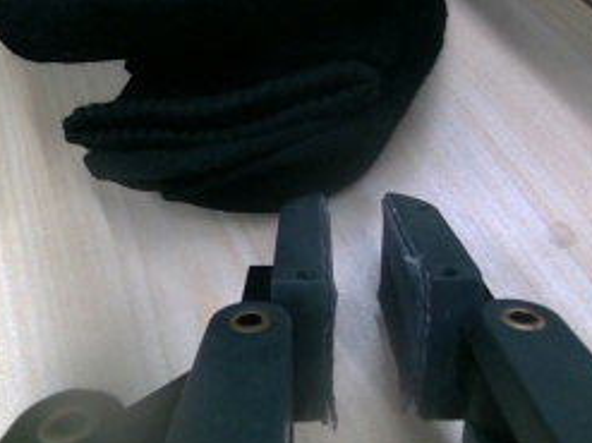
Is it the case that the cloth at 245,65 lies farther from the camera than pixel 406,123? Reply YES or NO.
NO

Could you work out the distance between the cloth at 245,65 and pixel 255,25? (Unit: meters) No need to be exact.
About 0.01 m

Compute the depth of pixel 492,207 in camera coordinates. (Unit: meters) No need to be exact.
About 0.12 m

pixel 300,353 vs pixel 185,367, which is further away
Pixel 185,367

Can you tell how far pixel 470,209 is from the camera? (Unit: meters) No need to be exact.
About 0.12 m

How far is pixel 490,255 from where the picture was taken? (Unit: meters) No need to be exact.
About 0.12 m

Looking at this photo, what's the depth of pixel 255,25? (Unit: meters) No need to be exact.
About 0.11 m

